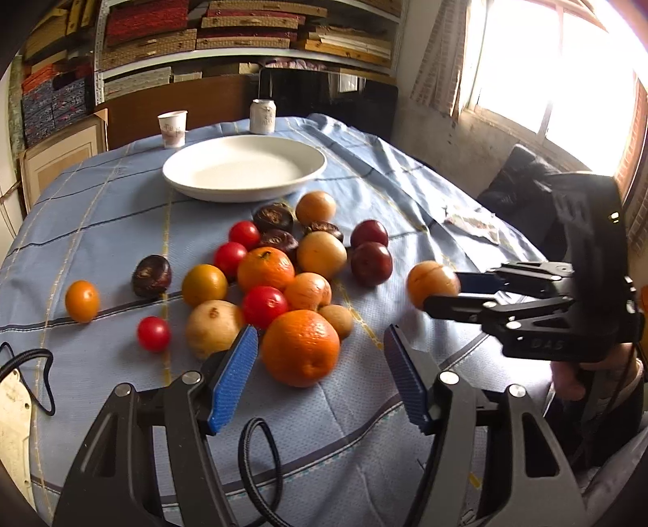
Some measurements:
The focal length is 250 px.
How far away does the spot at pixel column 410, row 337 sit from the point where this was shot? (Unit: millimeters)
183 mm
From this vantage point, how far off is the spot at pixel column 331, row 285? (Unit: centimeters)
22.2 cm
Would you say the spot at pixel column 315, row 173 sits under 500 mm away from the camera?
Yes
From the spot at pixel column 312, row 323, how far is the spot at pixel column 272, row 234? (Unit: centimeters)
12.7 cm
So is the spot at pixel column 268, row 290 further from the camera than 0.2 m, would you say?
No
